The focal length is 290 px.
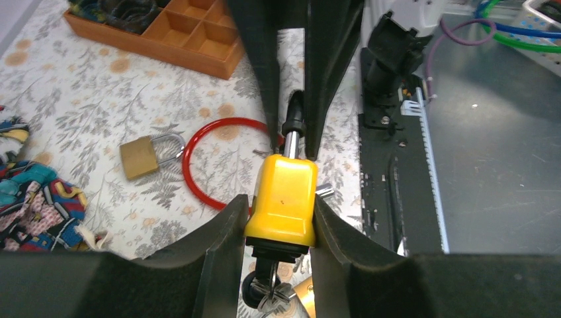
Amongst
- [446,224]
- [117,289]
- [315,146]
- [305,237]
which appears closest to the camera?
[117,289]

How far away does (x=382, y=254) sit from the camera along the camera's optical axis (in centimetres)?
7.4

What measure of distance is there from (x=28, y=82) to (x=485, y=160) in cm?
84.7

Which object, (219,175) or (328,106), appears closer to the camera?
(328,106)

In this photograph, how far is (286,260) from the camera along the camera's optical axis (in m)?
0.109

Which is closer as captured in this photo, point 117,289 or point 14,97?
point 117,289

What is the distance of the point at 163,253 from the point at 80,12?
66.2 centimetres

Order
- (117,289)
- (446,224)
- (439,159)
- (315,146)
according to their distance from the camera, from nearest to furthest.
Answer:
(117,289), (315,146), (446,224), (439,159)

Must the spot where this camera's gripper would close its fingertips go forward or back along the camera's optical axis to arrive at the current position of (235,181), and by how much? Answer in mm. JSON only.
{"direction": "forward", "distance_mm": 308}

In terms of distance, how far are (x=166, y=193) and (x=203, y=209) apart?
0.066 m

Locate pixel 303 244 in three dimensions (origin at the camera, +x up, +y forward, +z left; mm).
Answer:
(-30, 103, -8)

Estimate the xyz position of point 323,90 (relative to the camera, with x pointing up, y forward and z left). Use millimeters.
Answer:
(31, 123, -18)

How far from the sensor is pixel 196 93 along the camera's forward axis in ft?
1.753

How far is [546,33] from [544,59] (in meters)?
0.068

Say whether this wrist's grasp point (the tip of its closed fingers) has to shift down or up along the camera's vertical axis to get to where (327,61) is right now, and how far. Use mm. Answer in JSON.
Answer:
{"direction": "up", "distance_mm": 60}

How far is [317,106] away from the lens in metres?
0.126

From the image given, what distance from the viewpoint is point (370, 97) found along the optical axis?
0.534m

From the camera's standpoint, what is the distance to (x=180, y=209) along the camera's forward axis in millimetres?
433

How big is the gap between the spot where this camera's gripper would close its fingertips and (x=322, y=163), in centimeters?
33.8

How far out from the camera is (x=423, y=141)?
505 mm

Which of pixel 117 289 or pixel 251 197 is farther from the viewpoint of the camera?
pixel 251 197

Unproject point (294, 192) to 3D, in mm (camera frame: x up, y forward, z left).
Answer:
(-12, 110, -5)

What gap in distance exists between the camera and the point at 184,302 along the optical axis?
0.056 meters

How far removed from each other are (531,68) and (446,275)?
31.49 inches

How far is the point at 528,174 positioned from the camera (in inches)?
19.15

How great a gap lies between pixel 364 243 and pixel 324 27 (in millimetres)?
80

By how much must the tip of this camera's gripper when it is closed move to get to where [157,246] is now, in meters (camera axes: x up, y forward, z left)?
(-0.102, 0.258, 0.176)
